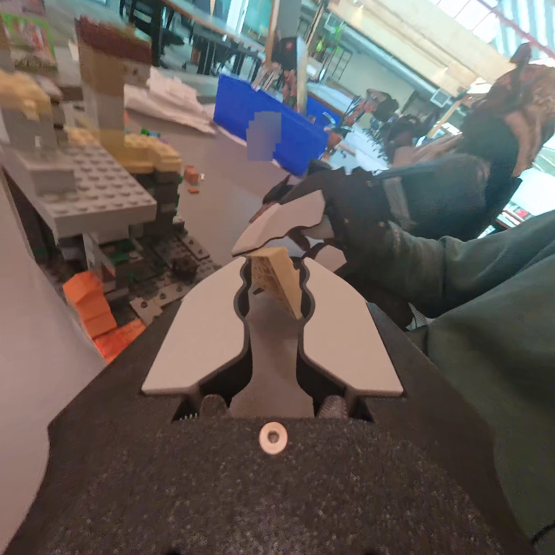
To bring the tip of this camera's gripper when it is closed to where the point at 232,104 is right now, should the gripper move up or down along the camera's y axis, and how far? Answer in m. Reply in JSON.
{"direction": "up", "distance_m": 0.400}

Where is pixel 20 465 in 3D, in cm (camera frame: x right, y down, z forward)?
(-12.7, 9.3, 11.5)

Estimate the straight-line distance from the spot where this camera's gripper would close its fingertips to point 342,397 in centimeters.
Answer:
9.2

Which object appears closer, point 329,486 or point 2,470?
point 329,486

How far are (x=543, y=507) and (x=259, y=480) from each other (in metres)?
0.240

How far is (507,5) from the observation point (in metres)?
3.812

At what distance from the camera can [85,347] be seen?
0.158 m

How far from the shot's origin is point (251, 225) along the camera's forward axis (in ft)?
0.625

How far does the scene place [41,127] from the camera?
0.104 m

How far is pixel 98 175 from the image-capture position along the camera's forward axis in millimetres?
131

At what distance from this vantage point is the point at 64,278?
7.07 inches

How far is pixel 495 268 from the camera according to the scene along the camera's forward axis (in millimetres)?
293

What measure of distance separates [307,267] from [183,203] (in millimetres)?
258

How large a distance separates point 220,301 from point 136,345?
0.031 metres

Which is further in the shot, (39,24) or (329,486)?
(39,24)

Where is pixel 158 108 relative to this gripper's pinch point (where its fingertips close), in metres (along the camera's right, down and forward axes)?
(-0.226, -0.315, 0.302)

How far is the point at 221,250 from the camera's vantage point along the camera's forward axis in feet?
0.927

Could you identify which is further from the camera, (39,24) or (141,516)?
(39,24)

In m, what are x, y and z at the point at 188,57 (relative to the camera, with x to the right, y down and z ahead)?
(-1.506, -3.713, 3.933)

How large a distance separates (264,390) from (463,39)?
6.925 metres

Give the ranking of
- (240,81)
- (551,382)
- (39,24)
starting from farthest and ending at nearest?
1. (240,81)
2. (39,24)
3. (551,382)

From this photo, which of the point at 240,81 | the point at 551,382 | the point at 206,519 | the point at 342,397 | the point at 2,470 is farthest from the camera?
the point at 240,81

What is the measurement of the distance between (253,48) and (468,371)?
17.092 ft

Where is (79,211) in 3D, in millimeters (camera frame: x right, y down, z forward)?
(-95, -32, 112)

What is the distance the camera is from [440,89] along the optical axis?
4662mm

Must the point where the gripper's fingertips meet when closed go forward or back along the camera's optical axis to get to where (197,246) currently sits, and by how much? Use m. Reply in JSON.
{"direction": "forward", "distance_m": 0.116}

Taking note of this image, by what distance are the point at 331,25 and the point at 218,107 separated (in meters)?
6.323
